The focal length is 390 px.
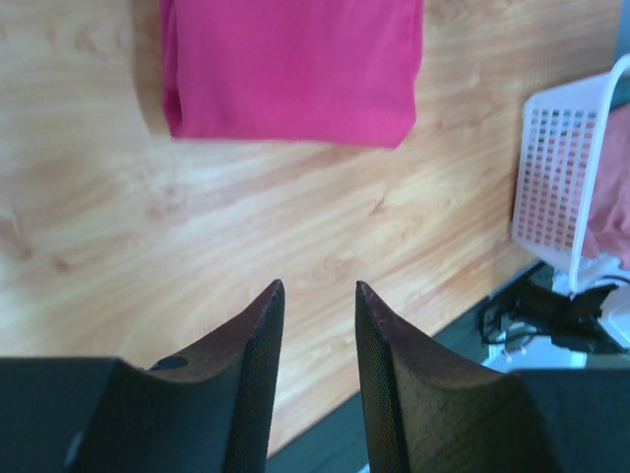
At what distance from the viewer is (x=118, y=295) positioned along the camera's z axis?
25.3 cm

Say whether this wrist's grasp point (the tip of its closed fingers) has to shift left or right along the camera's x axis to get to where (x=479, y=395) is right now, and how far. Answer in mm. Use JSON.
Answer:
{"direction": "right", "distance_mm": 18}

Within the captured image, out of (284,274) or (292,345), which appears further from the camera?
(292,345)

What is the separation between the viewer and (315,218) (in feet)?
1.090

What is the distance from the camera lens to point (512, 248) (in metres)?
0.558

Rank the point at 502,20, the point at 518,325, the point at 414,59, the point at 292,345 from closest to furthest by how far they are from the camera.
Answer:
the point at 414,59
the point at 292,345
the point at 502,20
the point at 518,325

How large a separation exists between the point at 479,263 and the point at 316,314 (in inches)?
10.50

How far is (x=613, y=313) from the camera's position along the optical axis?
44.5 cm

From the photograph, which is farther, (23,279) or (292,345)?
(292,345)

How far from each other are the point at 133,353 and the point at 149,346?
11 millimetres

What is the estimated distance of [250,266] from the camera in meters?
0.307

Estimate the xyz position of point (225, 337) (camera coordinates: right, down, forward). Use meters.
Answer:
(-0.023, 0.023, 0.091)

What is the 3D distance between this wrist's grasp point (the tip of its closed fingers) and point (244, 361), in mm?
74

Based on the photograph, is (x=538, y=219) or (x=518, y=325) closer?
(x=538, y=219)

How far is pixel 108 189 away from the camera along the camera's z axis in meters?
0.233

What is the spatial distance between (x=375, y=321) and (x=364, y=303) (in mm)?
18

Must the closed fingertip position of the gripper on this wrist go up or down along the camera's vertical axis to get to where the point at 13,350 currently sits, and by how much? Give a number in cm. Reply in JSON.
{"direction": "down", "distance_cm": 4.6}

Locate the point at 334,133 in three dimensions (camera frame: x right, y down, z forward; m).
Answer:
(0.009, -0.077, 0.281)

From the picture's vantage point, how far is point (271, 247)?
1.030 feet

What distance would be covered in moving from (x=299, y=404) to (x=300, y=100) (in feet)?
0.947

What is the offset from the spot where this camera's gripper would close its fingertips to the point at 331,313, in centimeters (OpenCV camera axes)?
(1.1, 5.2, 22.6)

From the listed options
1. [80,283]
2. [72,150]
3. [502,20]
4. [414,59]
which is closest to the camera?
[72,150]

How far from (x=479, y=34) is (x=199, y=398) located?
452 millimetres

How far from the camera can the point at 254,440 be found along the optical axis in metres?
0.083

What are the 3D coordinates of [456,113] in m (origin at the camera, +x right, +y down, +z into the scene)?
(0.142, -0.133, 0.404)

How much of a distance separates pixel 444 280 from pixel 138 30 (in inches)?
15.80

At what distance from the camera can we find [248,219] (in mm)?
295
